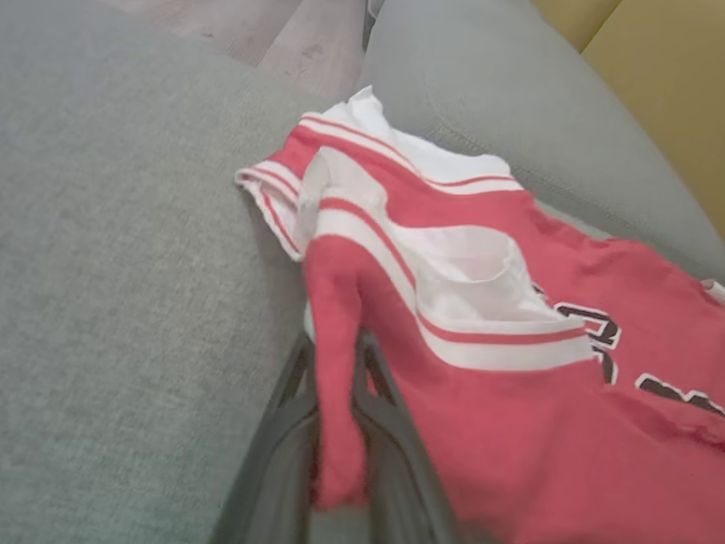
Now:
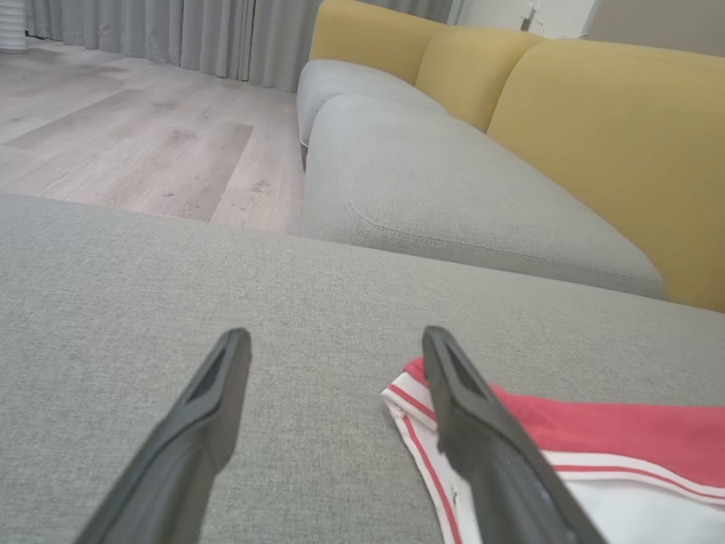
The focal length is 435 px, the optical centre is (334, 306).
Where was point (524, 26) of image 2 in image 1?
out of view
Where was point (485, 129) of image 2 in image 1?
[581, 48]
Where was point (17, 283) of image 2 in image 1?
[3, 90]
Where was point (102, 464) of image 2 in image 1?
[88, 395]
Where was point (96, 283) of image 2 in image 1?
[113, 116]
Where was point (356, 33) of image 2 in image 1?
out of view
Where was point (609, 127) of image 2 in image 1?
out of view
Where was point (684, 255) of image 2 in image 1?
out of view
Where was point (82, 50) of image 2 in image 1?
out of view
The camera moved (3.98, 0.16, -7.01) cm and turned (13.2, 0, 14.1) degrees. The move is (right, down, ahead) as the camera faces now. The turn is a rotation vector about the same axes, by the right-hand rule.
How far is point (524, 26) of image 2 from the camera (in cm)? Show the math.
Same point in image 1: out of view, so can't triangulate
Estimated depth: about 201.9 cm
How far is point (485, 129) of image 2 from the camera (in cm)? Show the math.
Same point in image 1: (581, 48)
Lens distortion: small
Without the rotation = (581, 48) rotated by (-13.2, 0, -14.1) degrees = (503, 124)
Disparity in x = 503 - 485 = 18 px
Pixels from centre = 503 - 334 = 169 px
Depth = (focal length * move right - pixels from centre * move ahead) / disparity = (435 * 3.98 - 169 * (-7.01)) / 18 = (1731.3 - (-1184.69)) / 18 = 2915.99 / 18 = 162.0 cm
